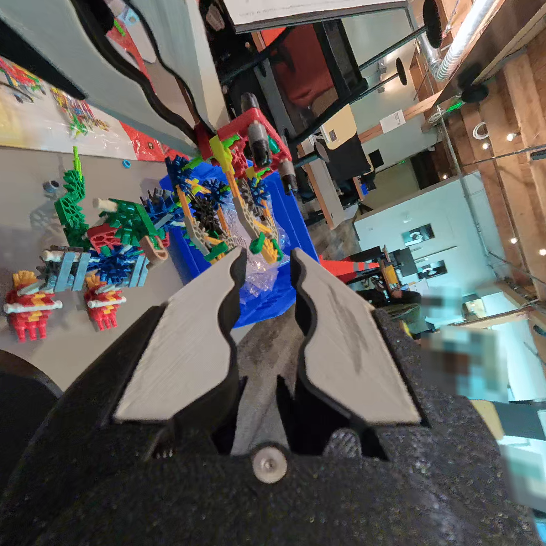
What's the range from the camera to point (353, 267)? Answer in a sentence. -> Along the camera's viewing axis, point (353, 267) is 3.502 meters out.
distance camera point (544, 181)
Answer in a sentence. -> The distance between the lens and point (544, 181) is 4.514 meters.
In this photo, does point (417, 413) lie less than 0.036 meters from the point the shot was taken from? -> no
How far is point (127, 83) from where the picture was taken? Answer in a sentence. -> The distance from the camera to point (127, 83) is 0.129 meters.
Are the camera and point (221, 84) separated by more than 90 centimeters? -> yes
